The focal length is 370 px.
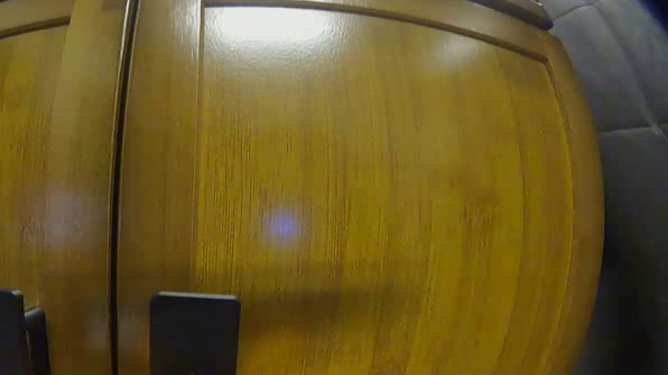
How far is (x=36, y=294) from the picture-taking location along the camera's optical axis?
11.4cm

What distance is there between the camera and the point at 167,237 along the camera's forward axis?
0.13 meters

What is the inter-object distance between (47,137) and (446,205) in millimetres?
190

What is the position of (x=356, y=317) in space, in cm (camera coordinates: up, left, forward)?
(-6.3, -1.3, 15.1)

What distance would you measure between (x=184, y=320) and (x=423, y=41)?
19.1cm

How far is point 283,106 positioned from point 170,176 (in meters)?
0.06

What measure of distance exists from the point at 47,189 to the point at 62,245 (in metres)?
0.03

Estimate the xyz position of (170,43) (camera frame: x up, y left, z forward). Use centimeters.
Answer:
(7.9, 6.7, 14.3)

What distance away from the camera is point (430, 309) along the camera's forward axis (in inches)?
6.39

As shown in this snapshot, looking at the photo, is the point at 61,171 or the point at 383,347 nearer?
the point at 61,171

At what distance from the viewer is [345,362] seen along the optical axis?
148 millimetres

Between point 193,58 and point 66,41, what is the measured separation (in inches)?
2.71

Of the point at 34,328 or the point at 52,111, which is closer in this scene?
the point at 34,328

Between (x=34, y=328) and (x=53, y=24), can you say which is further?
(x=53, y=24)

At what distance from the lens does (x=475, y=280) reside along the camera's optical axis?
6.73 inches

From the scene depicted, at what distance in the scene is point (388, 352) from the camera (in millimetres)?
154

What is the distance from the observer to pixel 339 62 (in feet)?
0.54

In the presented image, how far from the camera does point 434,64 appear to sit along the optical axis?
17.9 cm

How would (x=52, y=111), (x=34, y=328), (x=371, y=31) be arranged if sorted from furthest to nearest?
(x=371, y=31) > (x=52, y=111) > (x=34, y=328)

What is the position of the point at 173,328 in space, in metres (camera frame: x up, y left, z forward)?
(-0.057, 0.054, 0.108)

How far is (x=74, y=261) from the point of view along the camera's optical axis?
0.12m

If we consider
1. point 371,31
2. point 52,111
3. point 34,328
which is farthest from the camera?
point 371,31

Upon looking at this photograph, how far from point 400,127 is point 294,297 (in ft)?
0.33
